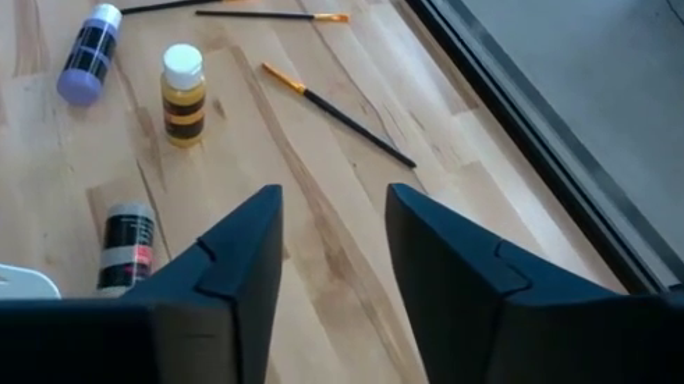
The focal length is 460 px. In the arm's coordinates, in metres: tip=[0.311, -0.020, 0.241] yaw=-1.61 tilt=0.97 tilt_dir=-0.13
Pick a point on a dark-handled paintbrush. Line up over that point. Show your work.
Dark-handled paintbrush: pixel (326, 17)
Spot straight below the gripper: (265, 359)
Error right in the image ≈ 0.050 m
Error up in the image ≈ 0.351 m
Image right, in the arm's axes = (cos(yaw), sin(yaw)) = (cos(-1.61), sin(-1.61)) = (-0.039, -0.999)
Image up, in the arm's axes = (-sin(yaw), cos(yaw)) = (0.999, -0.039)
Move = error right × image right + error up × image up = 0.050 × (-0.039, -0.999) + 0.351 × (0.999, -0.039) = (0.349, -0.064) m
Target = tip + move = (0.311, -0.020) + (0.349, -0.064) = (0.660, -0.084) m
Distance to move = √(0.349² + (-0.064)²) = 0.355 m
Lined up before the move (within 0.02 m)? 0.355 ≥ 0.02, so no
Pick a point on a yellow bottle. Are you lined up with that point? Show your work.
Yellow bottle: pixel (181, 75)
Spot straight below the gripper: (265, 359)
Error right in the image ≈ -0.076 m
Error up in the image ≈ 0.166 m
Image right, in the arm's axes = (cos(yaw), sin(yaw)) = (cos(-1.61), sin(-1.61)) = (-0.039, -0.999)
Image up, in the arm's axes = (-sin(yaw), cos(yaw)) = (0.999, -0.039)
Move = error right × image right + error up × image up = -0.076 × (-0.039, -0.999) + 0.166 × (0.999, -0.039) = (0.169, 0.069) m
Target = tip + move = (0.311, -0.020) + (0.169, 0.069) = (0.480, 0.049) m
Distance to move = √(0.169² + 0.069²) = 0.183 m
Lined up (within 0.02 m)? 0.183 ≥ 0.02, so no
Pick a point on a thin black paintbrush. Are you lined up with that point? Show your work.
Thin black paintbrush: pixel (298, 86)
Spot straight below the gripper: (265, 359)
Error right in the image ≈ 0.019 m
Error up in the image ≈ 0.243 m
Image right, in the arm's axes = (cos(yaw), sin(yaw)) = (cos(-1.61), sin(-1.61)) = (-0.039, -0.999)
Image up, in the arm's axes = (-sin(yaw), cos(yaw)) = (0.999, -0.039)
Move = error right × image right + error up × image up = 0.019 × (-0.039, -0.999) + 0.243 × (0.999, -0.039) = (0.242, -0.028) m
Target = tip + move = (0.311, -0.020) + (0.242, -0.028) = (0.553, -0.048) m
Distance to move = √(0.242² + (-0.028)²) = 0.244 m
Lined up (within 0.02 m)? 0.244 ≥ 0.02, so no
